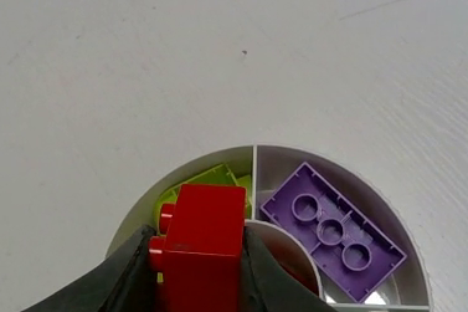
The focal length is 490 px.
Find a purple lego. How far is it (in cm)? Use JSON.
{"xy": [345, 244], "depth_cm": 22.4}
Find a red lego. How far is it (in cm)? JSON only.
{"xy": [199, 254], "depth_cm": 11.7}
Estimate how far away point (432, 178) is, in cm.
30.3
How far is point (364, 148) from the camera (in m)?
0.318
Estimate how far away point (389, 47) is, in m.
0.336
